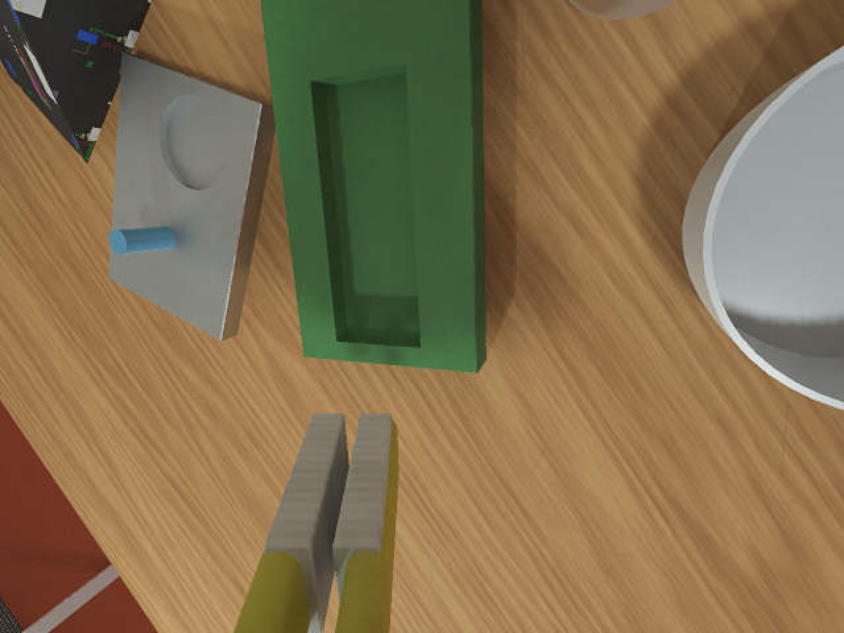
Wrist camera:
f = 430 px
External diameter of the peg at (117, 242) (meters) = 0.010 metres
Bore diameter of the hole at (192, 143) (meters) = 0.037 metres
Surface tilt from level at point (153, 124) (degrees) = 1 degree
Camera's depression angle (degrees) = 64 degrees
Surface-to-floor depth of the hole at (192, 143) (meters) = 0.003 metres
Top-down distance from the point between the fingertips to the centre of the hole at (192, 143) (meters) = 0.136 metres
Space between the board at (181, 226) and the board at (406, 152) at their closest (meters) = 0.008 metres
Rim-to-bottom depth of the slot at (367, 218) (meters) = 0.009 metres
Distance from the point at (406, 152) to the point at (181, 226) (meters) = 0.111 metres
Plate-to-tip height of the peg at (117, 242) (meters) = 0.023 metres
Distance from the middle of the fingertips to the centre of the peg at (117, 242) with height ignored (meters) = 0.136 metres
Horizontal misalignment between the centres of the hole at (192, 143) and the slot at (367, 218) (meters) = 0.088 metres
